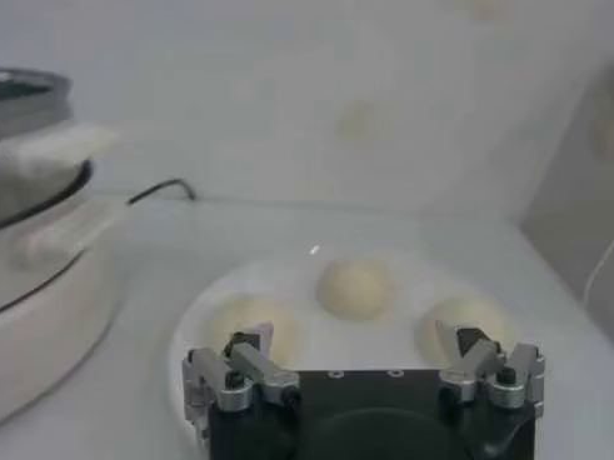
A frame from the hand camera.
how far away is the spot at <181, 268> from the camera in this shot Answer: approximately 52.1 cm
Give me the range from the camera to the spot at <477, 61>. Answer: approximately 57.3 cm
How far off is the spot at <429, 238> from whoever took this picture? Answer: approximately 60.8 cm
